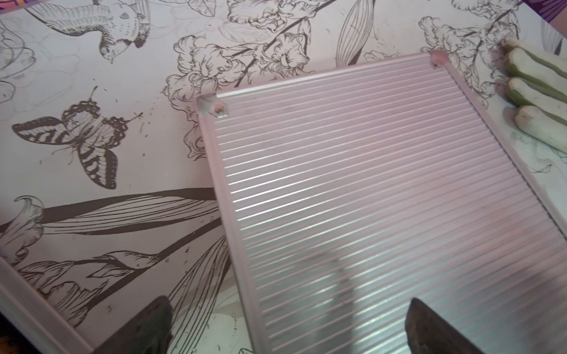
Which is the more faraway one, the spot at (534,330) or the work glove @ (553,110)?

work glove @ (553,110)

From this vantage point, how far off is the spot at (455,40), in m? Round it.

0.30

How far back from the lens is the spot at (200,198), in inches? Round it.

8

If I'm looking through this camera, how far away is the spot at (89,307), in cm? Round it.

16

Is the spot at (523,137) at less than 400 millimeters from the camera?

Yes

